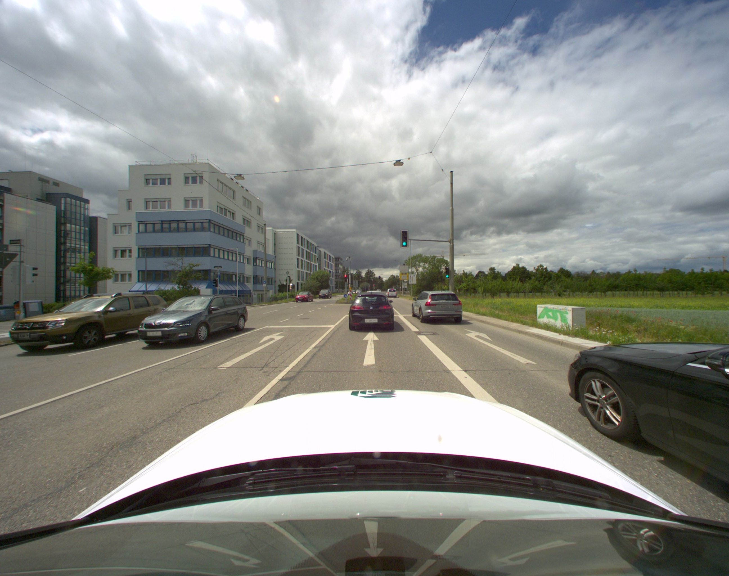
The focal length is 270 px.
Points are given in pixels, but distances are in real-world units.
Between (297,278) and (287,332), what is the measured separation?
236 ft

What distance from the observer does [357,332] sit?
9.80 metres

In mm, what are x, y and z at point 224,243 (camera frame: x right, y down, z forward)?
(-23271, -6790, 43790)

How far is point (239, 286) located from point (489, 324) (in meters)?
45.4

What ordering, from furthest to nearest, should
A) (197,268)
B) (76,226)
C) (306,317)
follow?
(76,226), (197,268), (306,317)

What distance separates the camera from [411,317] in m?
15.3

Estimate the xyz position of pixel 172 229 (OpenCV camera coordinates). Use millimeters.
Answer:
(-29567, -8442, 40948)

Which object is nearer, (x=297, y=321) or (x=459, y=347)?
(x=459, y=347)

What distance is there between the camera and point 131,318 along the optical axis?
31.3 ft

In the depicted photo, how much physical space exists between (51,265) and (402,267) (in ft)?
214

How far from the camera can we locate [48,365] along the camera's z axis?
613 centimetres

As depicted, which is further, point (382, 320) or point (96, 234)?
point (96, 234)

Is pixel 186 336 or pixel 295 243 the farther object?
pixel 295 243

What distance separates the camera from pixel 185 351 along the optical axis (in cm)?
716

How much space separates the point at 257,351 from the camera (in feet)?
22.6

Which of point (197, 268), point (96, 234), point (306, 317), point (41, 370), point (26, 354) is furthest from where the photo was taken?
point (96, 234)

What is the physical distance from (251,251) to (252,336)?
164ft

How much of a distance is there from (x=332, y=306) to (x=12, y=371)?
68.4 feet

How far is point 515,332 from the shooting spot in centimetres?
911

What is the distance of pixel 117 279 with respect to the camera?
41.6 m

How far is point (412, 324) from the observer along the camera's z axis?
39.5 ft

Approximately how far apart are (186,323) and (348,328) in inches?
208

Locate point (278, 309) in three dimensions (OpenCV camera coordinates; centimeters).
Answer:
(-789, 195, 2361)
